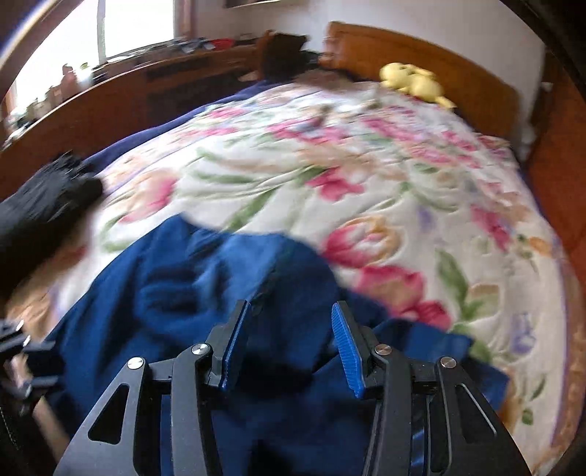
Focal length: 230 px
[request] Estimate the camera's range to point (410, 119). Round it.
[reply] 82cm.
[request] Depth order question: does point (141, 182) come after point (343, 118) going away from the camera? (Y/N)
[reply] N.
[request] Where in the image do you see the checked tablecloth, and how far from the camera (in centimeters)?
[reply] This photo doesn't show any checked tablecloth.
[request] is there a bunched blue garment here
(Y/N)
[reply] Y.
